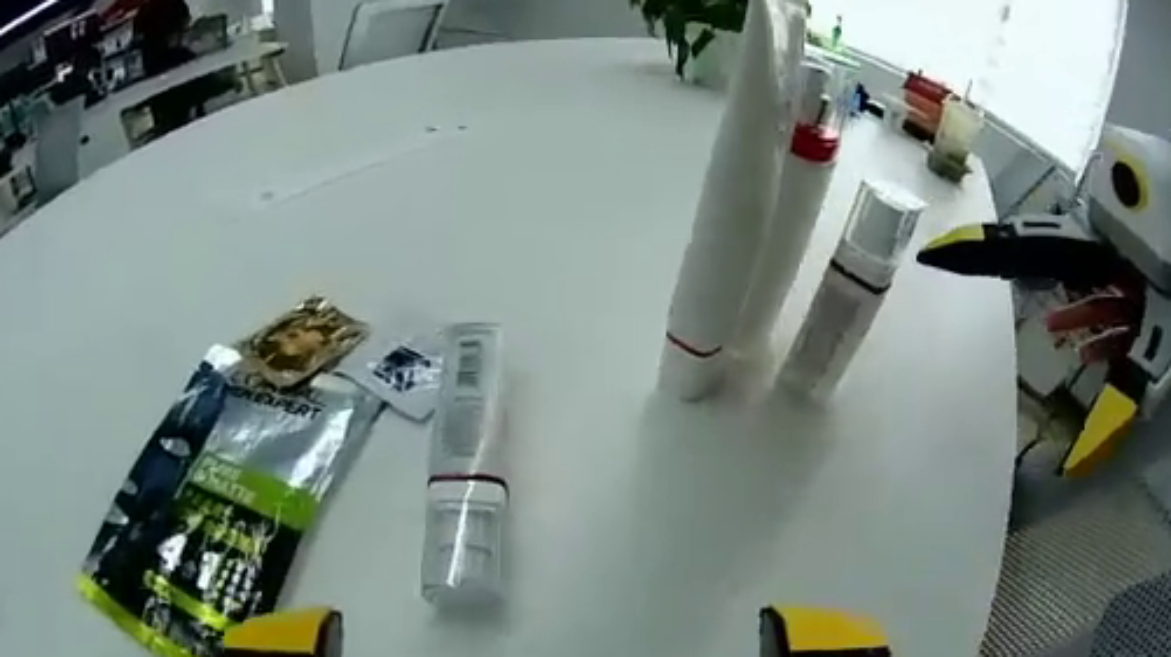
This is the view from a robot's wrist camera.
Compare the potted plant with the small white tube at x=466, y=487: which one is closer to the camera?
It looks like the small white tube is nearer.

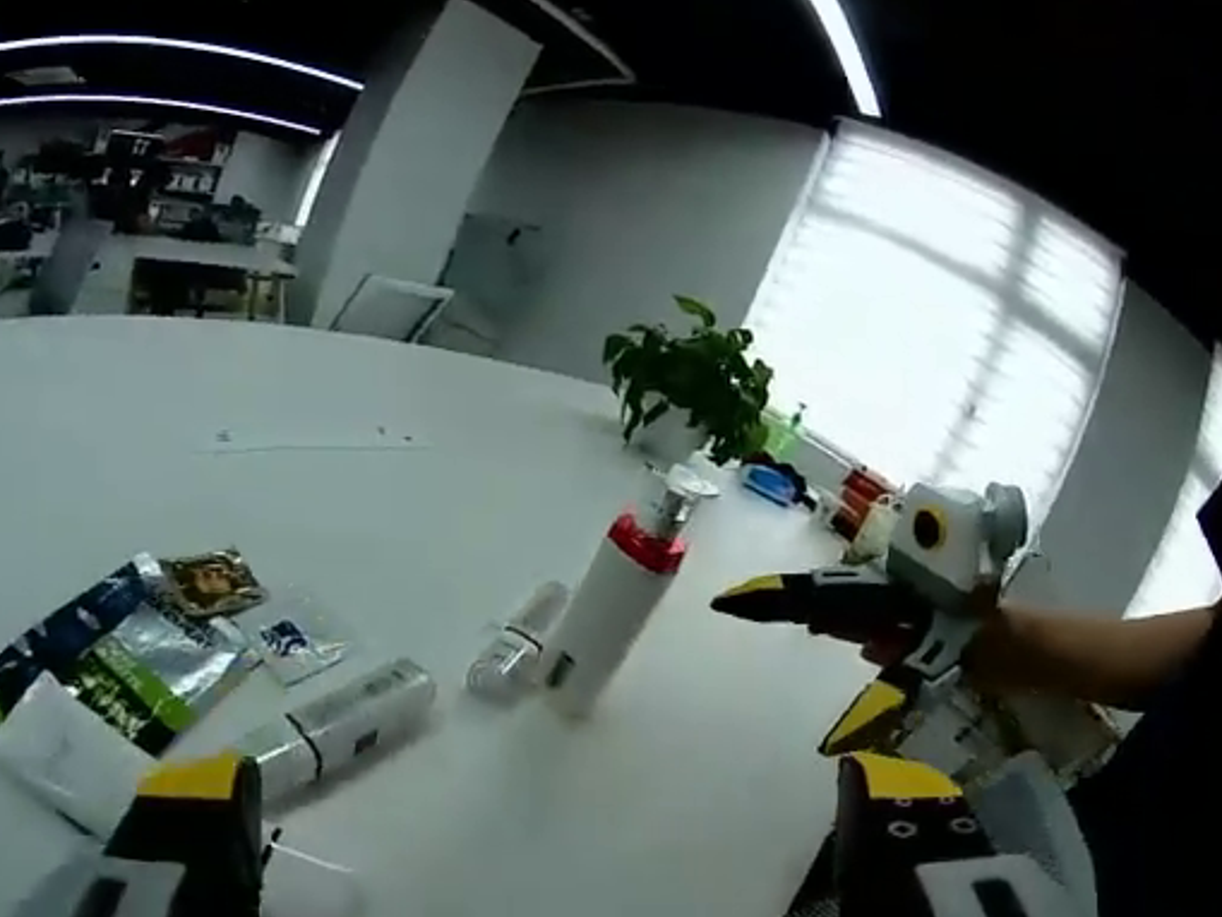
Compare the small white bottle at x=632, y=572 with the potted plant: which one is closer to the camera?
It looks like the small white bottle is nearer.

